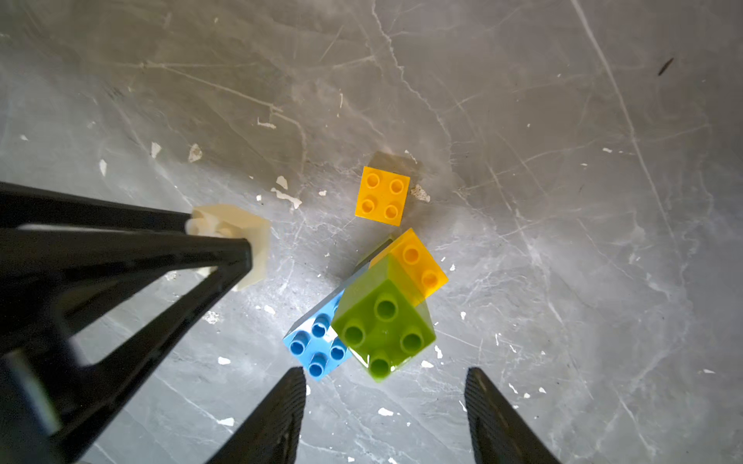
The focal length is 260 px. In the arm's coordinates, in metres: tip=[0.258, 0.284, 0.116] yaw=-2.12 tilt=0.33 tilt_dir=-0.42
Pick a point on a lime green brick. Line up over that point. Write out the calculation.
Lime green brick: at (385, 329)
Going straight down, the gripper lands at: (383, 367)
Gap right in the picture ≈ 0.001 m
Gap up in the picture ≈ 0.014 m
Picture right, in the arm's axes = (cos(yaw), sin(yaw)) = (cos(-2.12), sin(-2.12)) = (-0.522, -0.853)
Picture up, in the arm's axes = (-sin(yaw), cos(yaw)) = (0.853, -0.522)
Move = gap right · picture right + gap up · picture up = 0.001 · (-0.522, -0.853) + 0.014 · (0.853, -0.522) = (0.011, -0.008) m
Goal = tip + move = (0.258, 0.284) + (0.011, -0.008) = (0.269, 0.276) m
Distance to move = √(0.011² + (-0.008)²) = 0.014 m
Lined up before the move (within 0.02 m)? 0.014 < 0.02, so yes
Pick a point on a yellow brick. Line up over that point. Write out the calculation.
Yellow brick: at (383, 192)
Going straight down, the gripper lands at: (383, 367)
Gap right in the picture ≈ -0.004 m
Gap up in the picture ≈ 0.064 m
Picture right, in the arm's axes = (cos(yaw), sin(yaw)) = (cos(-2.12), sin(-2.12)) = (-0.522, -0.853)
Picture up, in the arm's axes = (-sin(yaw), cos(yaw)) = (0.853, -0.522)
Move = gap right · picture right + gap up · picture up = -0.004 · (-0.522, -0.853) + 0.064 · (0.853, -0.522) = (0.057, -0.030) m
Goal = tip + move = (0.258, 0.284) + (0.057, -0.030) = (0.315, 0.254) m
Distance to move = √(0.057² + (-0.030)²) = 0.064 m
Lined up before the move (within 0.02 m)? 0.064 ≥ 0.02, so no
